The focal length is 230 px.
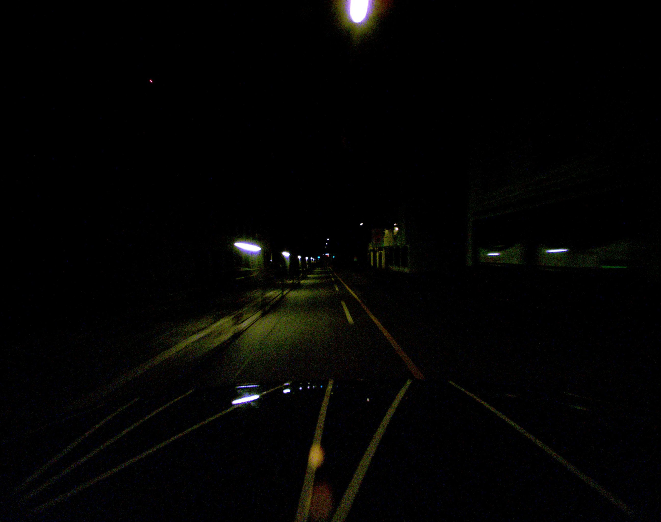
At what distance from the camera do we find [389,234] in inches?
1099

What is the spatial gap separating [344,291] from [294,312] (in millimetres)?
4937

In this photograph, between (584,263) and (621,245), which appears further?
(584,263)

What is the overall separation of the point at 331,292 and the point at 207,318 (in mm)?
6065

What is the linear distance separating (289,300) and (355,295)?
119 inches

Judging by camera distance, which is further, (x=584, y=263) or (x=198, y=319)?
(x=584, y=263)

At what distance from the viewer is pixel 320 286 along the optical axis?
14.9m

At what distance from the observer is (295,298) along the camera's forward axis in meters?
10.7

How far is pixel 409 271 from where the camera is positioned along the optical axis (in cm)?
2299

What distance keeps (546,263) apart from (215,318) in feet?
39.3

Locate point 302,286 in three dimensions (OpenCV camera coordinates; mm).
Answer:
(-1897, 1523, 15228)

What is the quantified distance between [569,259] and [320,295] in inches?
371

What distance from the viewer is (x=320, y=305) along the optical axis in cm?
872

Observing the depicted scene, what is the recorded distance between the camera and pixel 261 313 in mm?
7624

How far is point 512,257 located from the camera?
10.5 meters

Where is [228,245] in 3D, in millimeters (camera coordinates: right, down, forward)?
(-12894, -2239, 29048)

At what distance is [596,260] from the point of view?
7.18 meters

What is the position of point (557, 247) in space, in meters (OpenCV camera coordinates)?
(8.26, -0.59, 8.49)

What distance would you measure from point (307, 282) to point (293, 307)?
9288 millimetres

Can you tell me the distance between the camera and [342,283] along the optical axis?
16.6 m
